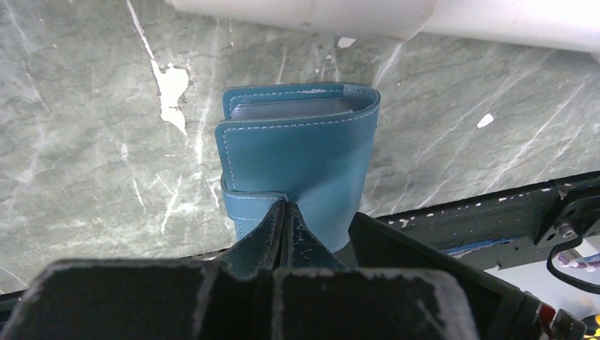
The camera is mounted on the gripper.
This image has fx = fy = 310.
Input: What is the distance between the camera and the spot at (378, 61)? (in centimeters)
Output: 14.6 cm
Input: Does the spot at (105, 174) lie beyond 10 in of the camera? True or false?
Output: false
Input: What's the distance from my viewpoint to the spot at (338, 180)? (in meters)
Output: 0.152 m
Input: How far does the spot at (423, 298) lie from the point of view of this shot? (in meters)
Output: 0.032 m
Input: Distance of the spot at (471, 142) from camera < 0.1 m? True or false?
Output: false
